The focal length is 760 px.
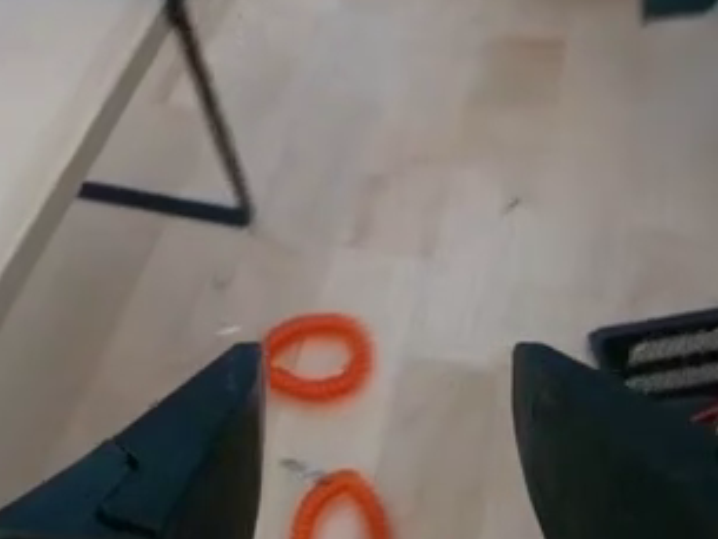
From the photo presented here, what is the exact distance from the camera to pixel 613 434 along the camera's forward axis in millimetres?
79

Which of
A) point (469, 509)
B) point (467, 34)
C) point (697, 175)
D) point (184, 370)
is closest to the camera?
point (469, 509)

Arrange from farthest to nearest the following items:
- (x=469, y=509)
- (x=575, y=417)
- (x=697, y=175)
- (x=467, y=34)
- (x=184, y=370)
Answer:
(x=467, y=34) → (x=697, y=175) → (x=184, y=370) → (x=469, y=509) → (x=575, y=417)

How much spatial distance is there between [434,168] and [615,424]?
0.337 meters

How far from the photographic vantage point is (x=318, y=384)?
34.7cm

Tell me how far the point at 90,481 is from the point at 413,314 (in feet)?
0.996

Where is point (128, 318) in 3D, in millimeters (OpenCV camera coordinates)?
(-116, 25, 377)

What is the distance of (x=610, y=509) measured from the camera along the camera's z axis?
81mm

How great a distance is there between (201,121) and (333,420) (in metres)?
0.203

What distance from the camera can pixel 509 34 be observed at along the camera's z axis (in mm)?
459

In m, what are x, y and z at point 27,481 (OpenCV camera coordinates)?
(-0.150, 0.095, 0.337)

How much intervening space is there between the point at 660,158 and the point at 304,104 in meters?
0.196

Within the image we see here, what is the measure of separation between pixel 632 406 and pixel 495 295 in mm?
283

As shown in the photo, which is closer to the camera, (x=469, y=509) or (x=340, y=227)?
(x=469, y=509)

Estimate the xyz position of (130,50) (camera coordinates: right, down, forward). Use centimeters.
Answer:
(-8.2, -7.8, 26.3)

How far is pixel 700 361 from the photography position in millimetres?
311

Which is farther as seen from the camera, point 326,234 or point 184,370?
point 326,234

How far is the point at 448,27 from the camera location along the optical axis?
1.535ft

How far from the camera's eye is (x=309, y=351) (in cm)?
36.0

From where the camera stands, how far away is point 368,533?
315 millimetres

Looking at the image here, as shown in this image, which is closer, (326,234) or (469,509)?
(469,509)

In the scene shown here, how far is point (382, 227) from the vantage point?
39.3 cm

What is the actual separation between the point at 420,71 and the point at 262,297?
0.171 metres
